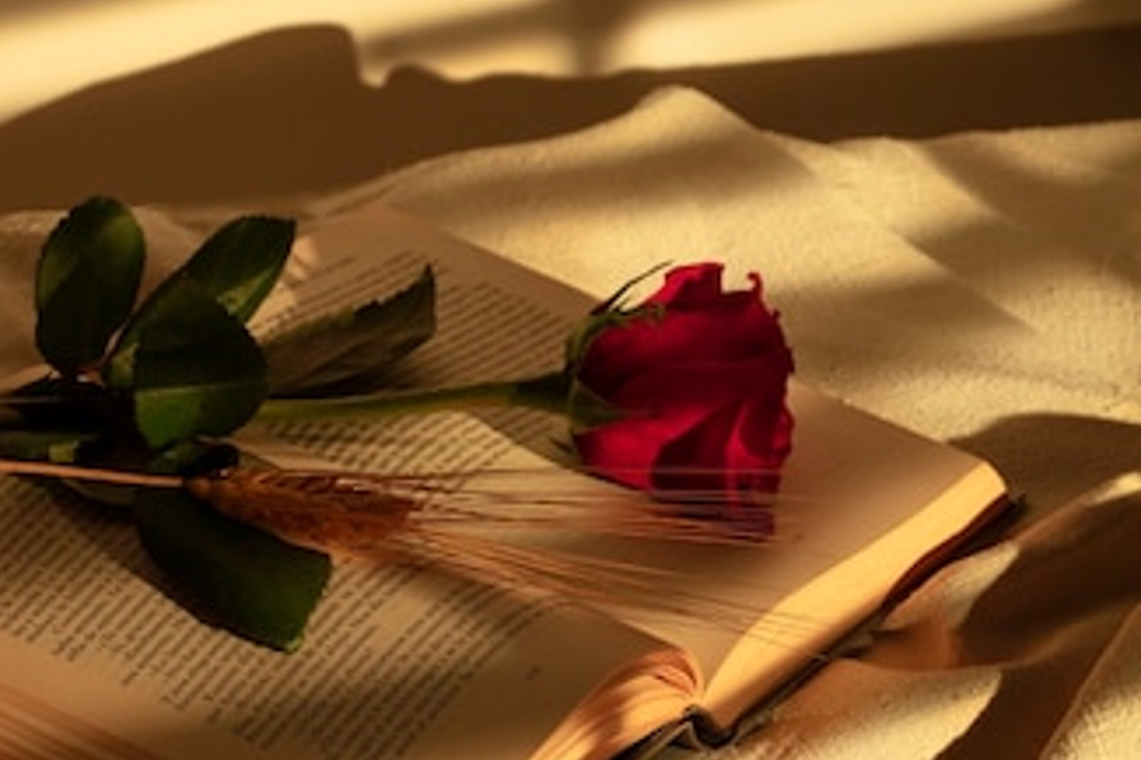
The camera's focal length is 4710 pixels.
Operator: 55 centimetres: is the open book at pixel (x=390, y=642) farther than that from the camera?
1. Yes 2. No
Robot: 1. Yes
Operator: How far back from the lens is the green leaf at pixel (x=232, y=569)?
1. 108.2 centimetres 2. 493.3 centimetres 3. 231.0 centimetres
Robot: 1. 108.2 centimetres
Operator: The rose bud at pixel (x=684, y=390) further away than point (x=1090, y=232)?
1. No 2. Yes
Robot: 1. No
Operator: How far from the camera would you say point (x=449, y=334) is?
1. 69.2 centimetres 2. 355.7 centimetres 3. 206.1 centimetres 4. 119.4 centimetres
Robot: 4. 119.4 centimetres
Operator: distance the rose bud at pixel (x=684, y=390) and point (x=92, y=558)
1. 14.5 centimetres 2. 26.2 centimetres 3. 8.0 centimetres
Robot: 1. 14.5 centimetres
